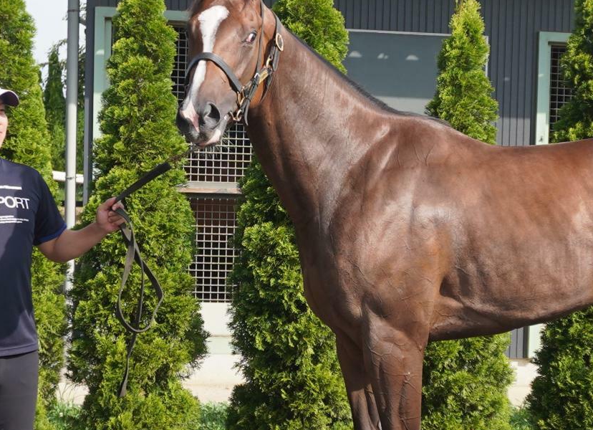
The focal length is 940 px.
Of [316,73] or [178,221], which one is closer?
[316,73]

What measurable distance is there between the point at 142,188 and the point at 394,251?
2335 mm

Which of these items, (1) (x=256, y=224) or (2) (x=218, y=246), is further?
(2) (x=218, y=246)

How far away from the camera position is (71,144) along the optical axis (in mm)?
8156

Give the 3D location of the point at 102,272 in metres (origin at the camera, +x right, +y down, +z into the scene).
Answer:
(-1.17, 0.35, 5.64)

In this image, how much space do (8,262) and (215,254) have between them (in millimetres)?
5420

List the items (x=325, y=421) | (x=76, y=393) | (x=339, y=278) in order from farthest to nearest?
(x=76, y=393) > (x=325, y=421) > (x=339, y=278)

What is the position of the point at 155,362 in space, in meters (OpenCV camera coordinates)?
(-0.84, 0.89, 5.59)

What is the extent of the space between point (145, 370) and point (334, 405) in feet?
3.76

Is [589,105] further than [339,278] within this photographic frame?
Yes

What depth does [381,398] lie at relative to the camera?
149 inches

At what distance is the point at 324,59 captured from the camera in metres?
4.10

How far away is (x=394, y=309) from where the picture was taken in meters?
3.79

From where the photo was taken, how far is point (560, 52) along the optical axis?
9.81 m

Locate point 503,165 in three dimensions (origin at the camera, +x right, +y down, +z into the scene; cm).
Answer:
(91, -21, 415)

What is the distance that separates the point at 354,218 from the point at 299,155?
0.35 metres

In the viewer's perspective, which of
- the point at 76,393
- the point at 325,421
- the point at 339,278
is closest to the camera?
the point at 339,278

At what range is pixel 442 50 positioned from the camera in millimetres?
5991

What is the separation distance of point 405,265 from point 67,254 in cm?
141

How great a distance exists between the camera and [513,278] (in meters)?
4.00

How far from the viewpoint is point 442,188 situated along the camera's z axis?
400 centimetres

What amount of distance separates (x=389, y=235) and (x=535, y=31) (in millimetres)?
6308

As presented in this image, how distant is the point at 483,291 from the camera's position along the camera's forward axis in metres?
3.99
